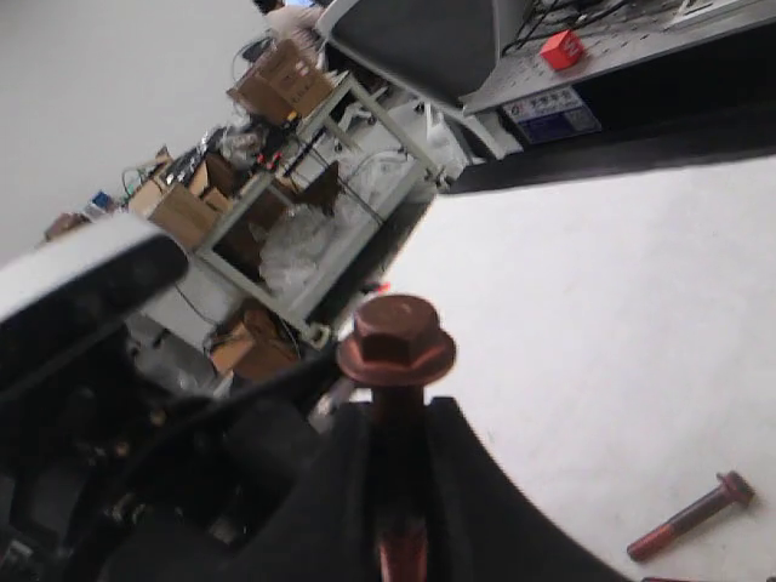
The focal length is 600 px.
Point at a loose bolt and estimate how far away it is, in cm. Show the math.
Position in the image: (691, 521)
Opposite edges: (627, 547), (746, 482)
Apparent span = √((746 - 627)² + (547 - 482)²) = 136 px
Real span ≈ 7.4 cm
Depth = focal length · real span / apparent span = 600 · 7.4 / 136 = 32.6 cm
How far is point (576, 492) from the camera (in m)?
0.39
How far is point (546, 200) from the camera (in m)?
0.67
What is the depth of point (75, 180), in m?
4.06
